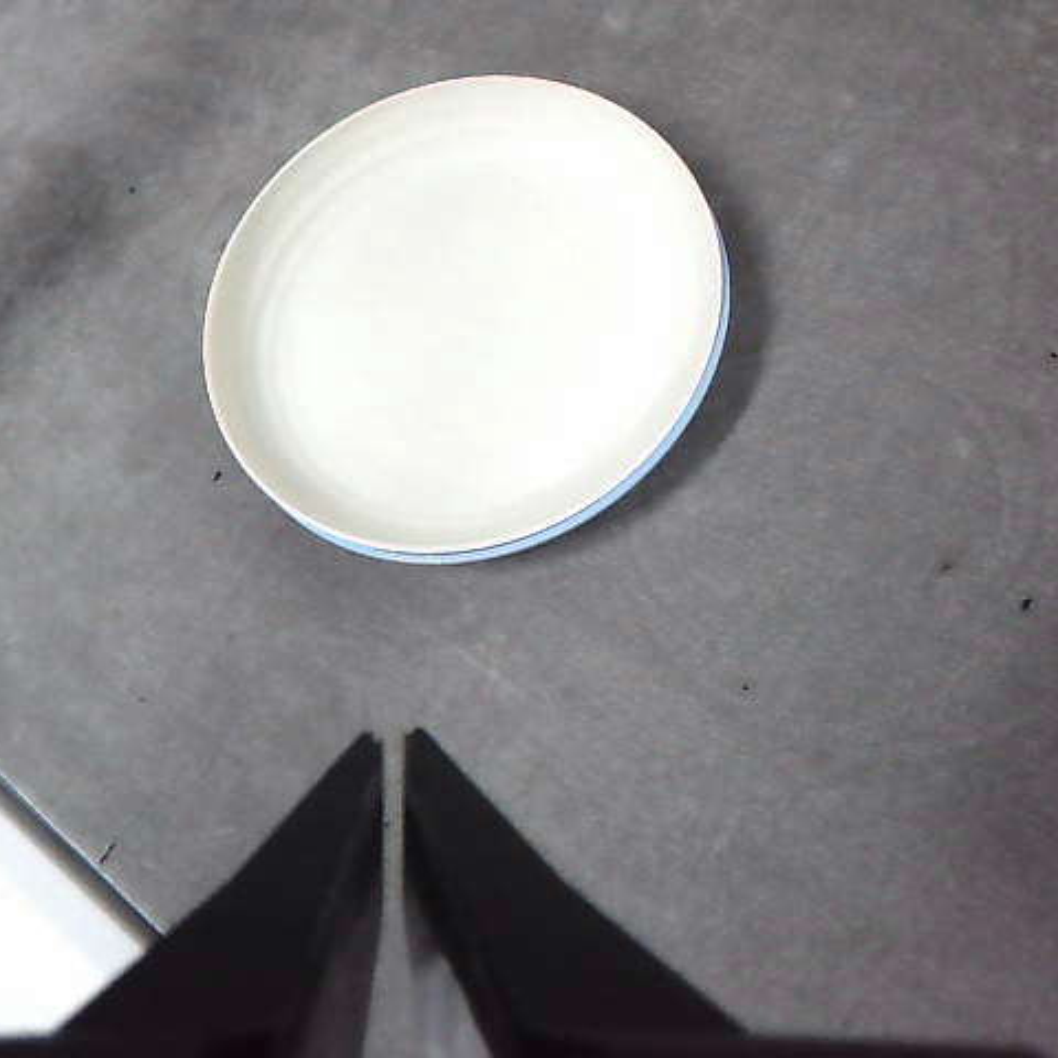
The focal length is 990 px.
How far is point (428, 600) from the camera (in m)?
0.377
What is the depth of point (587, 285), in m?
0.390
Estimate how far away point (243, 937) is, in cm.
7.7
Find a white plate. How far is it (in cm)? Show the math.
Pixel: (466, 320)
Endpoints: (279, 504), (652, 132)
Apparent size = sqrt((652 - 279)^2 + (504 - 132)^2) = 527 px
Physical size: about 19.9 cm
Depth = focal length * physical size / apparent size = 990 * 19.9 / 527 = 37.4 cm
